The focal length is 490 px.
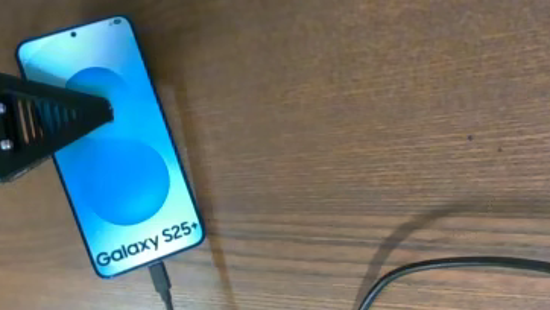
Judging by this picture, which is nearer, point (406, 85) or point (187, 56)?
point (406, 85)

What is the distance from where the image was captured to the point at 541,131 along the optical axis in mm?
232

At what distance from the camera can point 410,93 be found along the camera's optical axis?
0.257 metres

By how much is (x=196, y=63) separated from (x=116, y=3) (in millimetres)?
83

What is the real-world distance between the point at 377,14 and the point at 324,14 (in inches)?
1.16

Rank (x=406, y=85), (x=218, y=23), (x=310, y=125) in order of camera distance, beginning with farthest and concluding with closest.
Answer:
(x=218, y=23) → (x=310, y=125) → (x=406, y=85)

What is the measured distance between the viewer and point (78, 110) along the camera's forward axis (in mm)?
293

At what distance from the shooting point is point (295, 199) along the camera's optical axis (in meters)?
0.295

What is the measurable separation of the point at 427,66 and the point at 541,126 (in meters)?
0.058

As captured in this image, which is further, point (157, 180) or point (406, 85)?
point (157, 180)

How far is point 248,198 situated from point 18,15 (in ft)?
0.851

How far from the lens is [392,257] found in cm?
27.1

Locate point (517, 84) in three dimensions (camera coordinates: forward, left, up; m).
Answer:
(0.235, -0.109, 0.032)

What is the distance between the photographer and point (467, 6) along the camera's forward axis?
241mm

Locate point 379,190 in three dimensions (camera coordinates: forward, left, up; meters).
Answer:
(0.270, -0.055, -0.019)

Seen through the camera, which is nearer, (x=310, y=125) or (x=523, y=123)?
(x=523, y=123)

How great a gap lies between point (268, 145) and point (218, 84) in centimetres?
5.1

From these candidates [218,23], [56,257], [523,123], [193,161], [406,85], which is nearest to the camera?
[523,123]

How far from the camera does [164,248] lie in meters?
0.312

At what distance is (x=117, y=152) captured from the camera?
307mm

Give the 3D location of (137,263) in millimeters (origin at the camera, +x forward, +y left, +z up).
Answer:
(307, 88, -70)

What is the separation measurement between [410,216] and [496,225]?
0.130ft

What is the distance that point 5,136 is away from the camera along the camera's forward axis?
0.268 metres
